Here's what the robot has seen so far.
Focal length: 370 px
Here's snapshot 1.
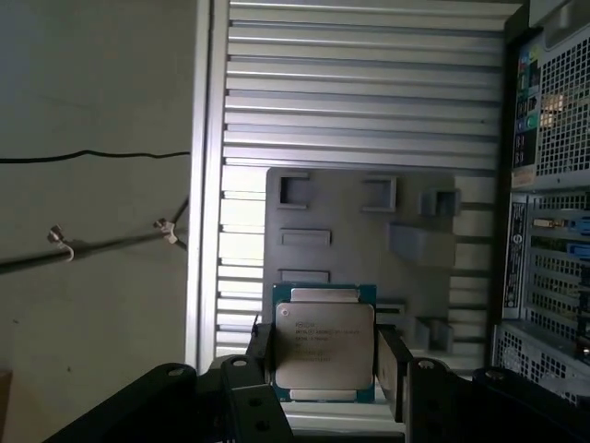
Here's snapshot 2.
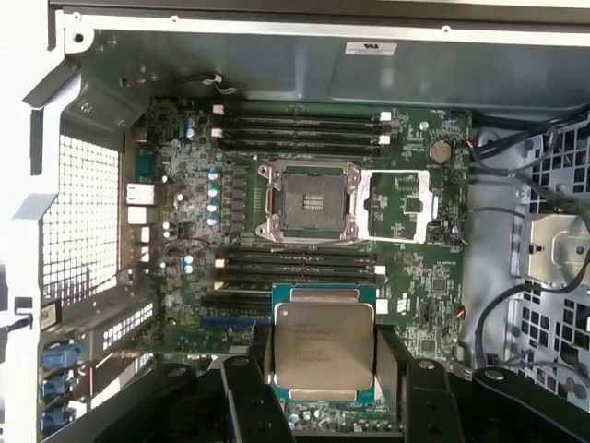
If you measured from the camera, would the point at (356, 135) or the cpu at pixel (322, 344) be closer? the cpu at pixel (322, 344)
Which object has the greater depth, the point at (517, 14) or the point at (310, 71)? the point at (310, 71)
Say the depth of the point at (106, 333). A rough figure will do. ~25 centimetres
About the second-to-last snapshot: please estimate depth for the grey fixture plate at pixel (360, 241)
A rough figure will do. ~42 centimetres
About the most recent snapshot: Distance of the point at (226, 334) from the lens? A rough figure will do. ~31 centimetres
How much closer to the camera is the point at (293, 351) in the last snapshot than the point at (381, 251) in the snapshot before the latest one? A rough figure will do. 26 centimetres
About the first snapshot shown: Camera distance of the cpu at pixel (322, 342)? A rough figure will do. ~16 centimetres
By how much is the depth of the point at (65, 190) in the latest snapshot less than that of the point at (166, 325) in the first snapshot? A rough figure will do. 104 centimetres
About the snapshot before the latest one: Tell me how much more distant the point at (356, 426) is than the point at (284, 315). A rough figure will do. ~28 centimetres
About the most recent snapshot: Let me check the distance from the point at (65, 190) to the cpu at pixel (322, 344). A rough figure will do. ~19 centimetres
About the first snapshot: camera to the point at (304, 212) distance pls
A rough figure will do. ~42 centimetres
